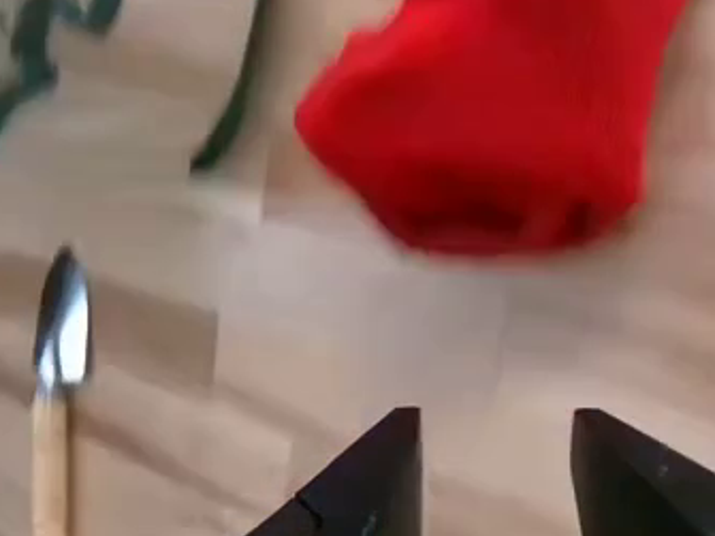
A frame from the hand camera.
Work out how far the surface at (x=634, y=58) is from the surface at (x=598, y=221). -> It's about 0.046 m.
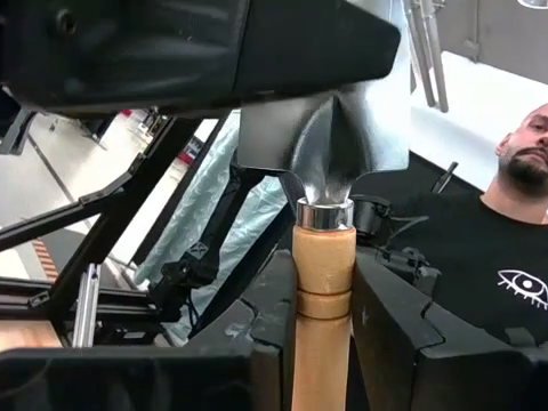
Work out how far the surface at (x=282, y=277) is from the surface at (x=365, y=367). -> It's about 0.026 m.
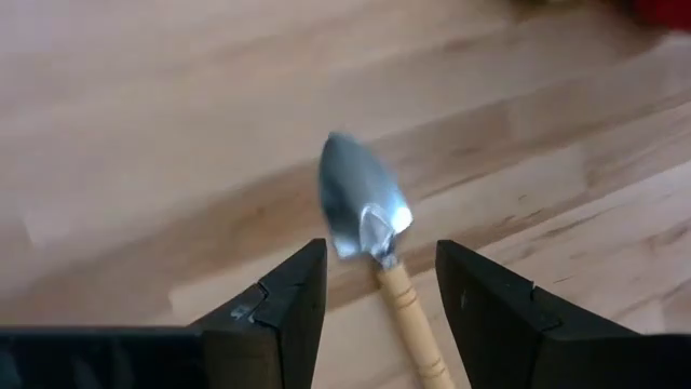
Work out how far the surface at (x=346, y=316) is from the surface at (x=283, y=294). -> It's about 0.159 m.
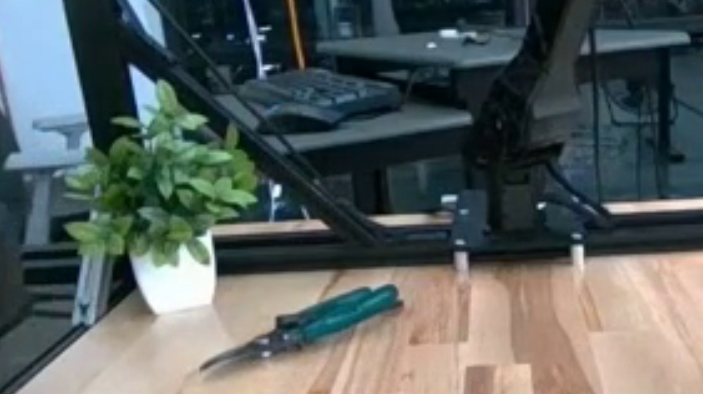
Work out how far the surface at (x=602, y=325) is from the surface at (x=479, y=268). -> It's about 0.172 m.
